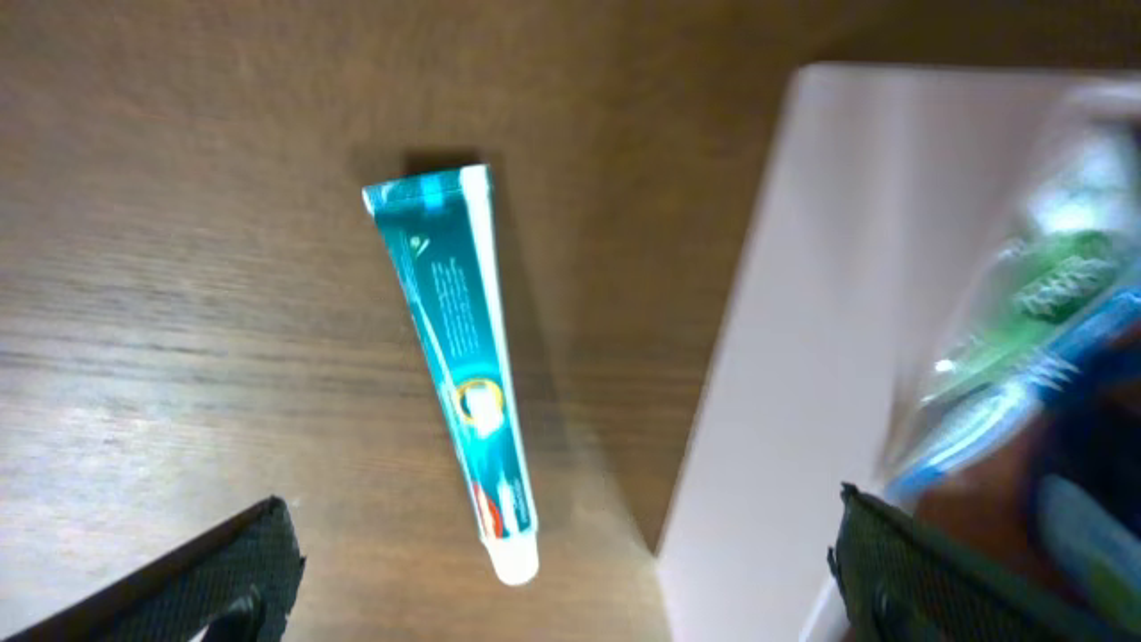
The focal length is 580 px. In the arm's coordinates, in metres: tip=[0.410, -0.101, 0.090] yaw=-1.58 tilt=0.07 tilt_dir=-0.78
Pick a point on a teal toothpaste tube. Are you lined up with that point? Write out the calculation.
Teal toothpaste tube: at (430, 207)
Going straight down, the gripper lands at: (554, 303)
Gap right in the picture ~ -0.035 m
Gap up in the picture ~ 0.033 m
Picture right, in the arm's axes = (cos(yaw), sin(yaw)) = (cos(-1.58), sin(-1.58)) = (-0.009, -1.000)
Picture up, in the arm's axes = (-sin(yaw), cos(yaw)) = (1.000, -0.009)
Move = gap right * picture right + gap up * picture up = -0.035 * (-0.009, -1.000) + 0.033 * (1.000, -0.009) = (0.033, 0.035) m
Goal = tip + move = (0.410, -0.101) + (0.033, 0.035) = (0.443, -0.066) m
Distance to move = sqrt(0.033**2 + 0.035**2) = 0.048 m
Lined up (within 0.02 m)? 0.048 >= 0.02, so no
